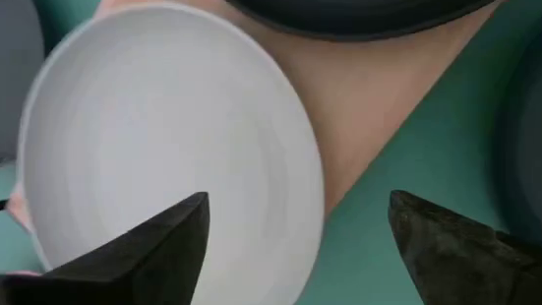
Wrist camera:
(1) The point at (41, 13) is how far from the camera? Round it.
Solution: About 11 in.
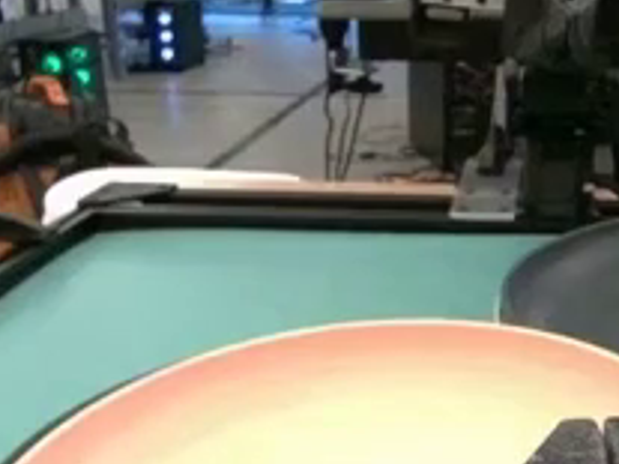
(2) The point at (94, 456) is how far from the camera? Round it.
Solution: About 11 in.
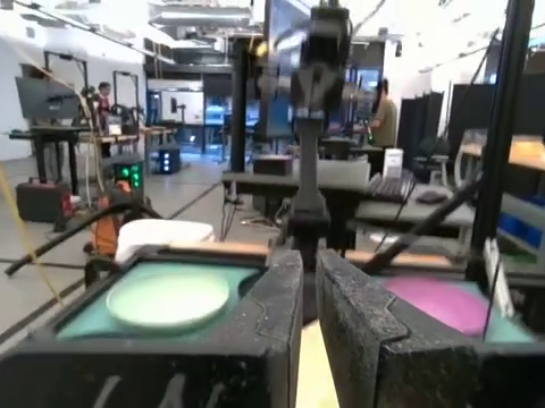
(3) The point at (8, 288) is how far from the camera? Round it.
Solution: About 93 in.
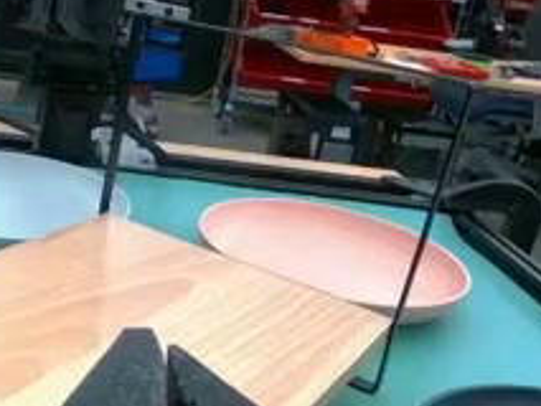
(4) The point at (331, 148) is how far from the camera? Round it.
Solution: About 119 in.
